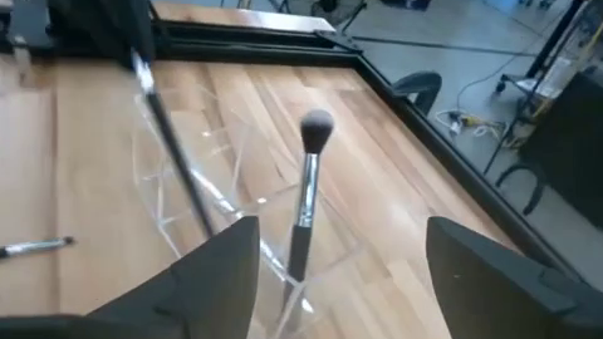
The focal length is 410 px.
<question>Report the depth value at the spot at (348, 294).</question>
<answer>Roughly 305 millimeters.</answer>
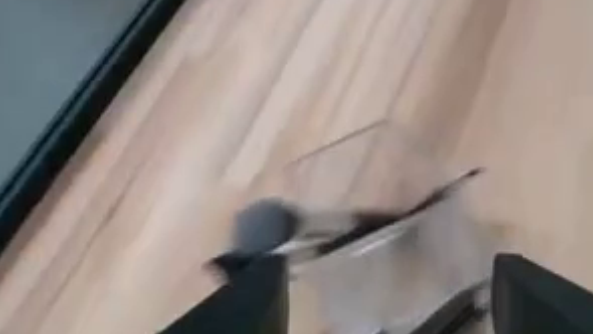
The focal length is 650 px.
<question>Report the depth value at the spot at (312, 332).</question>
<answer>Roughly 343 millimeters.</answer>
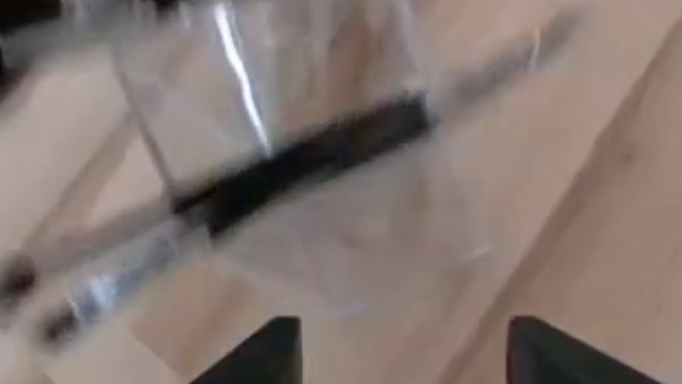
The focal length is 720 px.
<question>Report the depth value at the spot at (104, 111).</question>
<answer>Roughly 272 millimeters.</answer>
